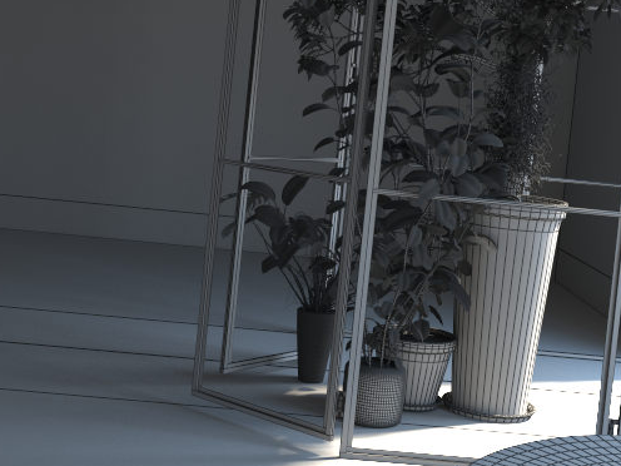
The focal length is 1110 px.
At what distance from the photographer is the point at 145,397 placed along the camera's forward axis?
5.39 meters

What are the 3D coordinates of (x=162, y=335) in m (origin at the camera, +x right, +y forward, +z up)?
(-0.88, 6.74, -0.60)

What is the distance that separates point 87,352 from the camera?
20.2ft

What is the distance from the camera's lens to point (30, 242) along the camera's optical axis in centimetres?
982

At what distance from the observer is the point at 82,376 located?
566 centimetres

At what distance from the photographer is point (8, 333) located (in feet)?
21.0

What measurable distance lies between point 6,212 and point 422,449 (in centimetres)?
652

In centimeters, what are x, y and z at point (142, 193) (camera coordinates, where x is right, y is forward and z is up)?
(-158, 1048, 38)

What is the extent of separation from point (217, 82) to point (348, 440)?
241 inches

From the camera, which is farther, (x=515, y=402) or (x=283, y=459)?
(x=515, y=402)

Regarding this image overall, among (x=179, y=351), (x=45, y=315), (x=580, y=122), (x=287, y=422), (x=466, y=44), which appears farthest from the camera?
(x=580, y=122)

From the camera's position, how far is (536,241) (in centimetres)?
542

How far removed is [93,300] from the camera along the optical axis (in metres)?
7.58

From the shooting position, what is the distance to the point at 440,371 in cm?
557

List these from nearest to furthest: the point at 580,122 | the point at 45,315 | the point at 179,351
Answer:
the point at 179,351
the point at 45,315
the point at 580,122

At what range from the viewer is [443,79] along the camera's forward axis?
34.1 feet

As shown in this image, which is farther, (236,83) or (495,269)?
(236,83)

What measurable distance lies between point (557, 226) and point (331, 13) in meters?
1.69

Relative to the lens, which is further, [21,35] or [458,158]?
[21,35]

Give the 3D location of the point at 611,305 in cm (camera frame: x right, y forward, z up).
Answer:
(128, 472, -30)

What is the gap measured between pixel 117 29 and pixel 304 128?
1.98 m

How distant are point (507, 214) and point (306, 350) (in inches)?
52.0

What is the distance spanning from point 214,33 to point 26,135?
6.53 ft
